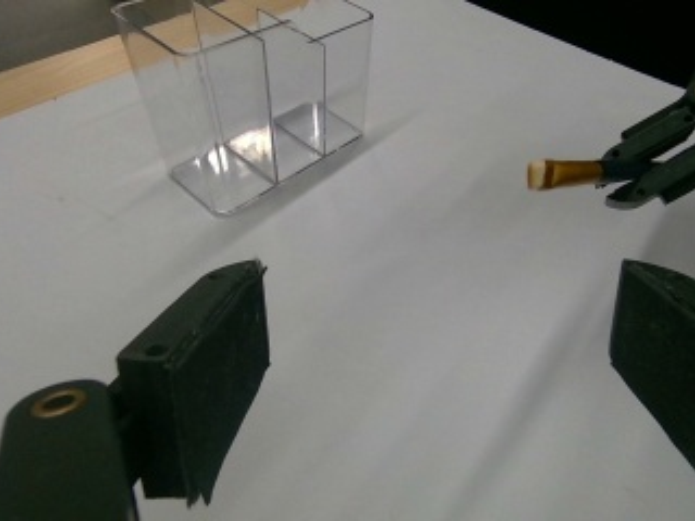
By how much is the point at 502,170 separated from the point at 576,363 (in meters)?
0.150

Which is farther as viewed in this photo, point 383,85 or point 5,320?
point 383,85

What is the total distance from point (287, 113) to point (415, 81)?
165mm

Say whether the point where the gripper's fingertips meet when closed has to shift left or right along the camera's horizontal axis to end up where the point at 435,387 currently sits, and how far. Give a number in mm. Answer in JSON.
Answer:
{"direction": "right", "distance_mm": 22}

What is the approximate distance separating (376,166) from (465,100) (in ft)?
0.383

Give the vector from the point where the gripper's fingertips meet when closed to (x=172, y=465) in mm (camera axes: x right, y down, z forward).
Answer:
(-44, 21, -44)

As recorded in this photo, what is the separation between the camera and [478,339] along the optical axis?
0.238 m

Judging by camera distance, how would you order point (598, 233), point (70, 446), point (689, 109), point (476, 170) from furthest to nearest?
point (476, 170) → point (598, 233) → point (689, 109) → point (70, 446)

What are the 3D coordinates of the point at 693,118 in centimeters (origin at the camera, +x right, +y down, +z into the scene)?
(13.1, -5.4, 16.5)

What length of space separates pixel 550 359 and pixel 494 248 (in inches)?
2.98

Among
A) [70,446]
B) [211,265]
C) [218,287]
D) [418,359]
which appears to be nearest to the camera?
[70,446]

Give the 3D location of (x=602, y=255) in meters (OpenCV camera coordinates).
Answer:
(0.157, -0.003, 0.277)

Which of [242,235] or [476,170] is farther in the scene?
[476,170]

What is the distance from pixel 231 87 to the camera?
0.236 metres

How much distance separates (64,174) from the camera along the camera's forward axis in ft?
1.006

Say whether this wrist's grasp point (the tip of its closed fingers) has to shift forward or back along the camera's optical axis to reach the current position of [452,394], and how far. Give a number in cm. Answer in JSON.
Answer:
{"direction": "forward", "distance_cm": 10.7}

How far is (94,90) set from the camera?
1.199 ft

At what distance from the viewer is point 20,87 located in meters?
0.397

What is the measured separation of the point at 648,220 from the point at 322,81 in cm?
23.0

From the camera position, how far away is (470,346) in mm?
236

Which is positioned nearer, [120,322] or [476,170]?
[120,322]

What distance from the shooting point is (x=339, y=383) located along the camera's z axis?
0.222 meters

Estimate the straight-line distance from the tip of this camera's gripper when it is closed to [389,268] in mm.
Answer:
155

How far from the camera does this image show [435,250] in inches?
10.87

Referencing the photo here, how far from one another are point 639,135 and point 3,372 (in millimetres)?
286

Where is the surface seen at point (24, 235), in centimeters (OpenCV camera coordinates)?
(-17.6, -1.4, 27.5)

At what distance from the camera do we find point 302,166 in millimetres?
313
